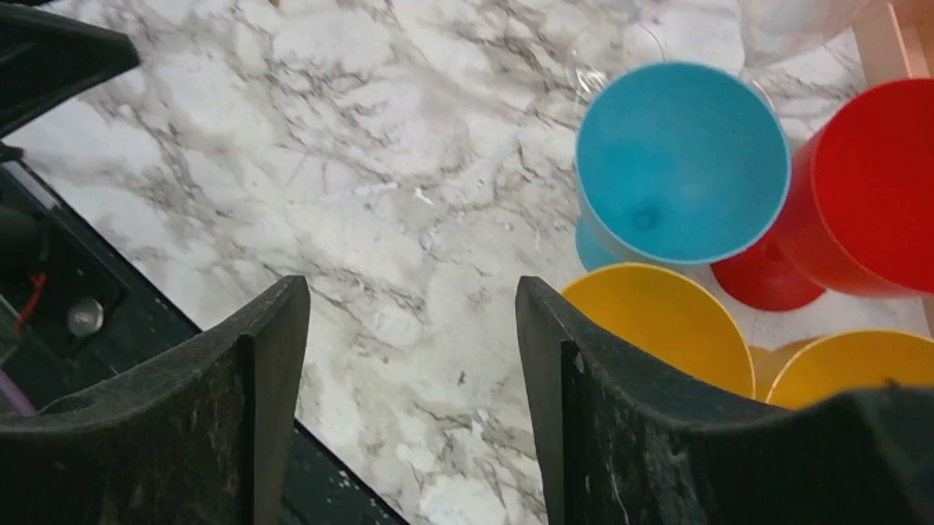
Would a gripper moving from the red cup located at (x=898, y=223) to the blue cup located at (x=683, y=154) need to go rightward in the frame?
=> no
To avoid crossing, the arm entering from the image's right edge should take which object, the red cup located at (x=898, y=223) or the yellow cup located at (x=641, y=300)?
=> the red cup
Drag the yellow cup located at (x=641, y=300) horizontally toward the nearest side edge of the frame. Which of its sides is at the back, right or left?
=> left
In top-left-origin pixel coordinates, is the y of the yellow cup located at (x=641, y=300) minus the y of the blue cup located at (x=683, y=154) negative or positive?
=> positive
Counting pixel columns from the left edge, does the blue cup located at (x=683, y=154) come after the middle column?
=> yes
